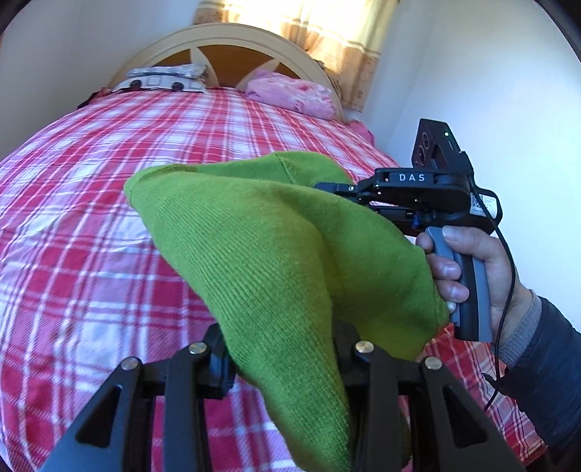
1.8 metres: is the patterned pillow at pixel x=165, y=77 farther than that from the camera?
No
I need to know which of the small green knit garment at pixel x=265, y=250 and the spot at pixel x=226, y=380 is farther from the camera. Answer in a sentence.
Between the small green knit garment at pixel x=265, y=250 and the spot at pixel x=226, y=380, the more distant from the lens is the small green knit garment at pixel x=265, y=250.
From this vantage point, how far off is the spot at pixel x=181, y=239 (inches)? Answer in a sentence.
The spot at pixel x=181, y=239 appears at a camera distance of 4.0 inches.
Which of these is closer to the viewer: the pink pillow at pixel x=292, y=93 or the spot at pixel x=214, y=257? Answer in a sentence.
From the camera's viewpoint, the closer of the pink pillow at pixel x=292, y=93 and the spot at pixel x=214, y=257 is the spot at pixel x=214, y=257.
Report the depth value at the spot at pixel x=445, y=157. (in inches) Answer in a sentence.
In this image, the depth of the spot at pixel x=445, y=157 is roughly 6.3 inches.
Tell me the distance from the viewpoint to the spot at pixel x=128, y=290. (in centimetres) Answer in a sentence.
Relative to the camera, the spot at pixel x=128, y=290 sits at a depth of 17.9 centimetres.
